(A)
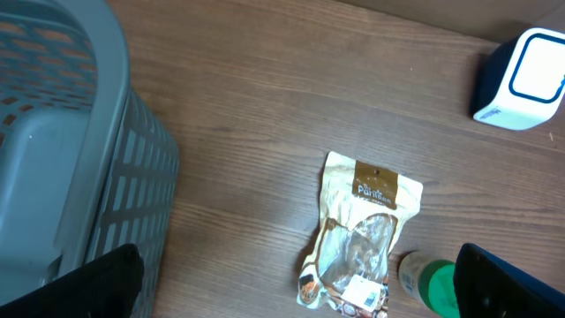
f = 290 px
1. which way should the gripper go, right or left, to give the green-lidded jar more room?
Left.
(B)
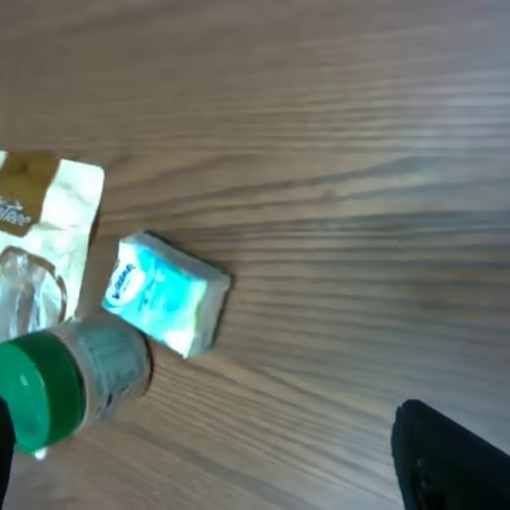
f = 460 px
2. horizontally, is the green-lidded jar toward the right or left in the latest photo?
Left.
